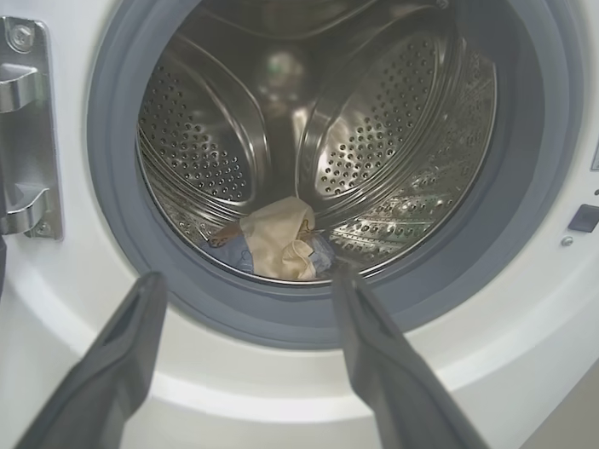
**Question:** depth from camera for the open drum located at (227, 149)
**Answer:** 0.639 m.

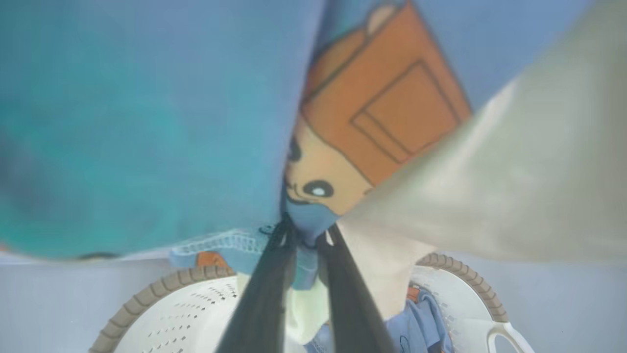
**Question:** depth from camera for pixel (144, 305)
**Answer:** 0.123 m.

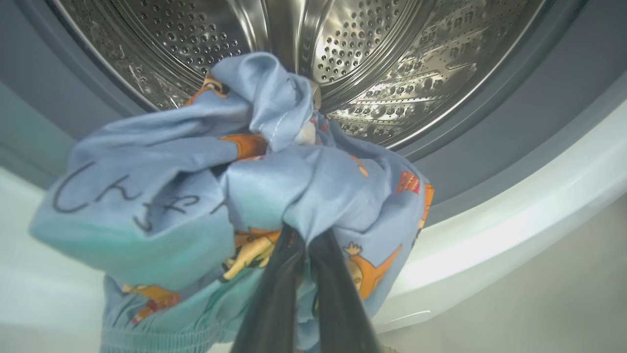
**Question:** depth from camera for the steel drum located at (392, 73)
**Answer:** 0.435 m.

